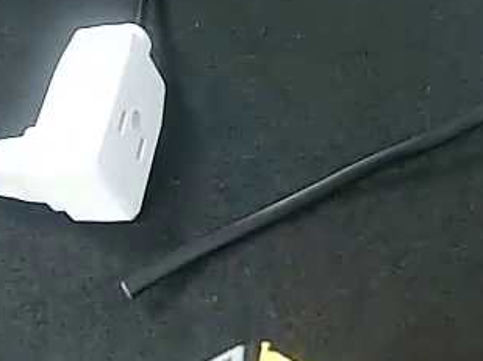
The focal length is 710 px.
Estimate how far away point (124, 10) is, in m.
0.230
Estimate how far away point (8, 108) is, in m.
0.216
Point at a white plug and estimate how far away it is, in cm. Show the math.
Location: (80, 161)
Endpoints: (29, 201), (72, 38)
Apparent span = √((72 − 29)² + (201 − 38)²) = 169 px
Actual span ≈ 4.5 cm
Distance from the camera = focal length × actual span / apparent span = 710 × 4.5 / 169 = 18.9 cm
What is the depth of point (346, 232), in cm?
19.1
